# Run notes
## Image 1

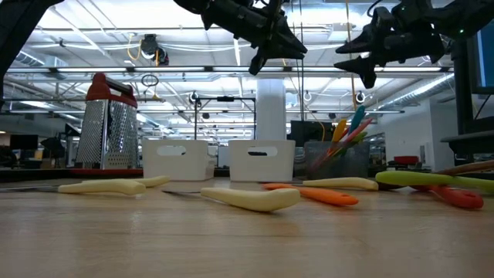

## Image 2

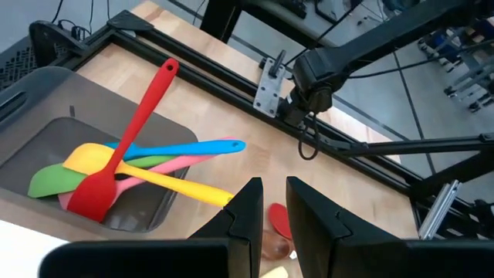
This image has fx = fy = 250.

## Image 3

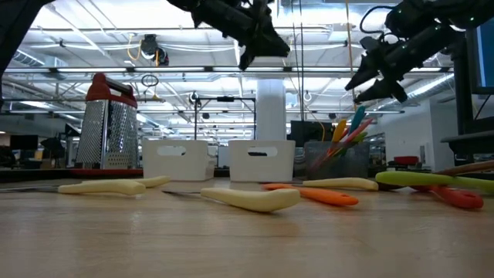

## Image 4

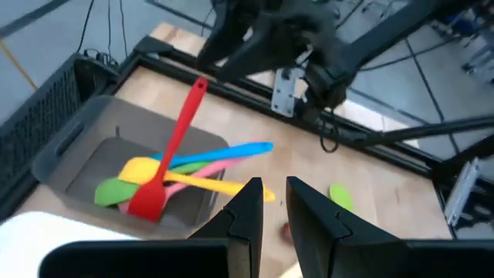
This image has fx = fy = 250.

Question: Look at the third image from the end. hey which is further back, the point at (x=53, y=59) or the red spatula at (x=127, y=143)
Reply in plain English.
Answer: The point at (x=53, y=59) sits farther back.

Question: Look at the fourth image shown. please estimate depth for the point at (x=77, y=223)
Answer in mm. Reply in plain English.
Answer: The depth is 236 millimeters.

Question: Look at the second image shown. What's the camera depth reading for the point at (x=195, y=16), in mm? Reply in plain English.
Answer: 2175 millimeters from the camera.

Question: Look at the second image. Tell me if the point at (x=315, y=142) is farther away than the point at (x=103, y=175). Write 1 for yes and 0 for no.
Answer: 1

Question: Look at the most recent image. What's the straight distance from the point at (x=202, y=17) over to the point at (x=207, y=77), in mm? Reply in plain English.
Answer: The distance is about 2110 millimeters.

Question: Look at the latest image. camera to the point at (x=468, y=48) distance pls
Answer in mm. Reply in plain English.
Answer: About 4251 millimeters.

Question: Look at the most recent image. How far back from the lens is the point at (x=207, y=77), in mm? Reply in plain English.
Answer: Depth: 529 millimeters.

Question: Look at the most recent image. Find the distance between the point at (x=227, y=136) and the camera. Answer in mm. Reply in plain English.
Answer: Somewhere near 468 millimeters.

